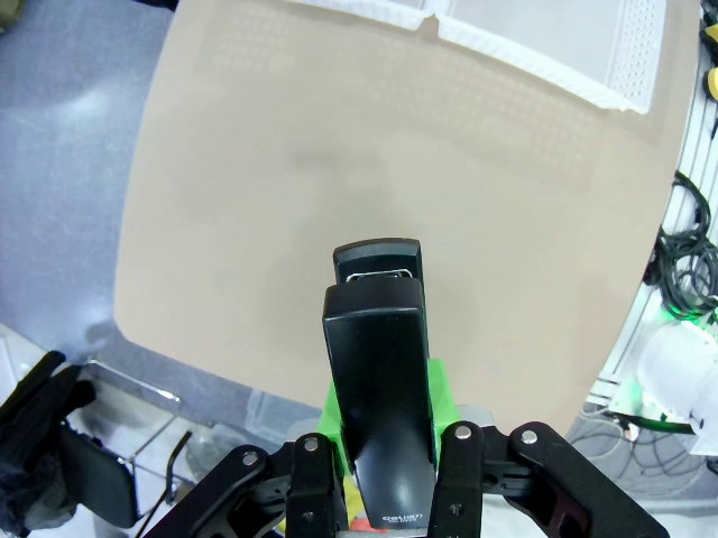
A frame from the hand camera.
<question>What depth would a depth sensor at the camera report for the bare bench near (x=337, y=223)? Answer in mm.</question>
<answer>The distance from the camera to the bare bench near (x=337, y=223) is 406 millimeters.</answer>
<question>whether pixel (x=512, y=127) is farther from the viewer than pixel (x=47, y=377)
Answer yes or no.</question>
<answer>No.</answer>
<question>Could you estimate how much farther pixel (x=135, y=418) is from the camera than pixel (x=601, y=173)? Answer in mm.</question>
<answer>Relative to pixel (x=601, y=173), pixel (x=135, y=418) is further back by 1203 millimeters.</answer>
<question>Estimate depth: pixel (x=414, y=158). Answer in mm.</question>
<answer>In camera coordinates, pixel (x=414, y=158) has a depth of 385 millimeters.</answer>
